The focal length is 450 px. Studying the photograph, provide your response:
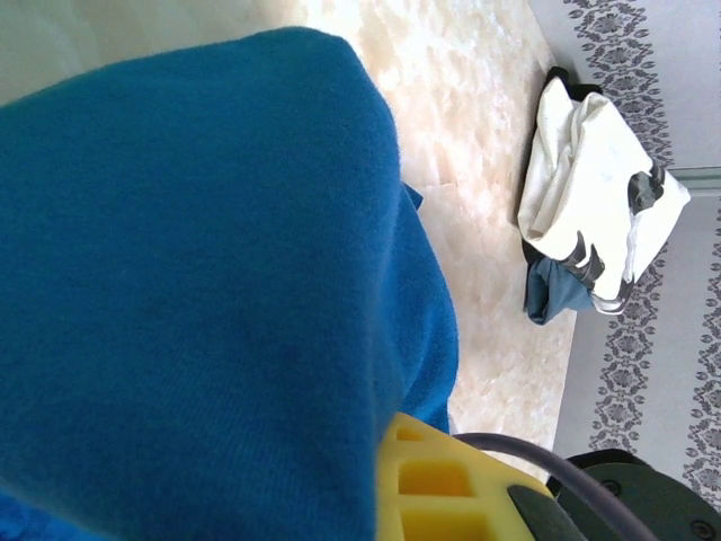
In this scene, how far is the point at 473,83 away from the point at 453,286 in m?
0.20

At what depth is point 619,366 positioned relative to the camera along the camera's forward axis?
0.76 meters

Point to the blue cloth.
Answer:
[202, 282]

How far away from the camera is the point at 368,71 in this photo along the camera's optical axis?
12.26 inches

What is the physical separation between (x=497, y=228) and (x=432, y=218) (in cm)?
13.4

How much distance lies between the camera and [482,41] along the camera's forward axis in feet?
1.40

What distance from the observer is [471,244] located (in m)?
0.45

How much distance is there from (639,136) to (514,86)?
347 mm

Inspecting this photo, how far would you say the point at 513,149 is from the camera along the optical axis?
502 mm

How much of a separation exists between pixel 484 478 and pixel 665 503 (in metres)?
0.14

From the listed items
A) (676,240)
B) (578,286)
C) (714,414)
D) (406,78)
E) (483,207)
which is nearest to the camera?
(406,78)

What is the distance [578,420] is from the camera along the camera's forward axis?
77.9 centimetres

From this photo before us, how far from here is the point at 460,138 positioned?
412 mm

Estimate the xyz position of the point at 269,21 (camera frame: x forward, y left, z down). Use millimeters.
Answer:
(247, 47, -142)

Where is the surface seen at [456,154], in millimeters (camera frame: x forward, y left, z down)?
(411, -96, -111)

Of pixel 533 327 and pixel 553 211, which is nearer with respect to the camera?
pixel 553 211

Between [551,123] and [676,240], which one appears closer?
[551,123]

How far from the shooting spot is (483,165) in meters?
0.45
